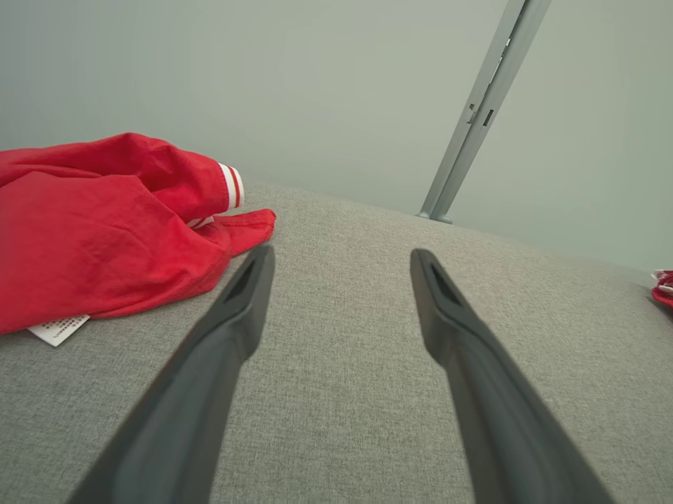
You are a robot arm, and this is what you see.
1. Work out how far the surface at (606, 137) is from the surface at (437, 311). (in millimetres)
roughly 827 millimetres
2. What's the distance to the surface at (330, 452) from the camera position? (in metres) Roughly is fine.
0.19 metres.
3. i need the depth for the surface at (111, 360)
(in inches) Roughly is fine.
8 inches from the camera.
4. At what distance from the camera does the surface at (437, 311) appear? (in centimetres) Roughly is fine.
The camera is 9 centimetres from the surface at (437, 311).
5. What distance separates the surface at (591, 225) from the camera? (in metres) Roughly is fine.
Looks like 0.80 metres.
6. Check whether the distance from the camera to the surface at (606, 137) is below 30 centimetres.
no
